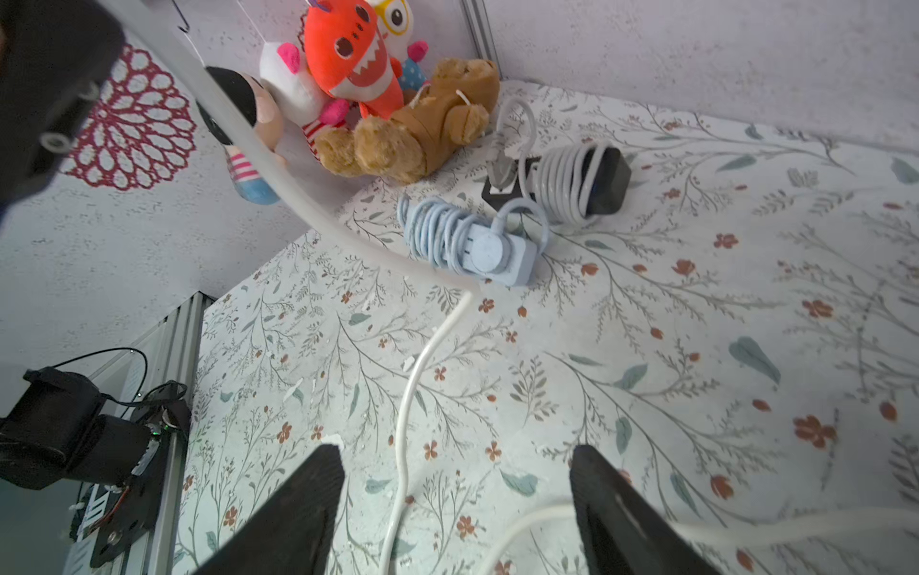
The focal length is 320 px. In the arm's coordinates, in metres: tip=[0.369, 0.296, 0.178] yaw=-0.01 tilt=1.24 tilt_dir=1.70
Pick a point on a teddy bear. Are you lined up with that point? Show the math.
Teddy bear: at (403, 146)
Going straight down, the gripper lands at: (555, 539)
Error right in the picture ≈ -0.106 m
Error up in the picture ≈ 0.390 m
Picture right, in the arm's axes = (cos(yaw), sin(yaw)) = (cos(-0.01), sin(-0.01)) = (1.000, -0.010)
Picture up, in the arm's axes = (-sin(yaw), cos(yaw)) = (0.010, 1.000)
Move = error right * picture right + error up * picture up = -0.106 * (1.000, -0.010) + 0.390 * (0.010, 1.000) = (-0.102, 0.391) m
New position = tip + move = (0.369, 0.296) + (-0.102, 0.391) = (0.267, 0.687) m
Length of the move = sqrt((-0.102)^2 + 0.391^2) = 0.404 m
Lined up (within 0.02 m)? 0.404 >= 0.02, so no
